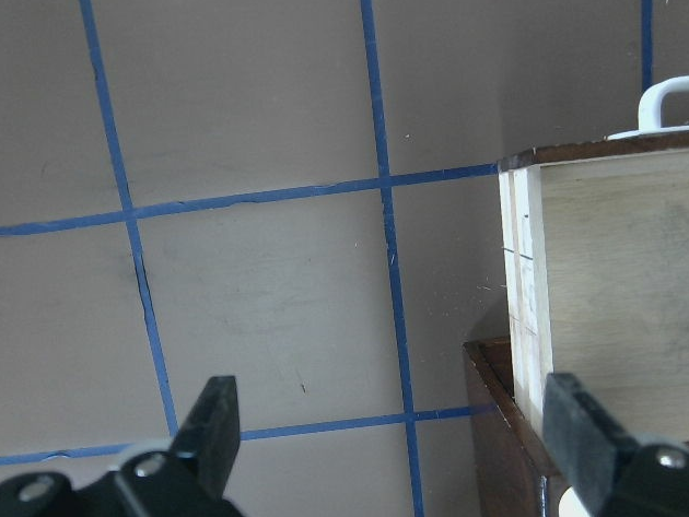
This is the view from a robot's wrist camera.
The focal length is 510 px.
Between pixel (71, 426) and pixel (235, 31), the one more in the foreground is pixel (235, 31).
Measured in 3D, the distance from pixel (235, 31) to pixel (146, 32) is 0.078 metres.
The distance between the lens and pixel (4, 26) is 0.448 metres.
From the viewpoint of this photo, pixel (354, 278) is 0.487 metres away.
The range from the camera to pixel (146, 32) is 0.446 metres.
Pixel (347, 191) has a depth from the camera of 0.471 metres.
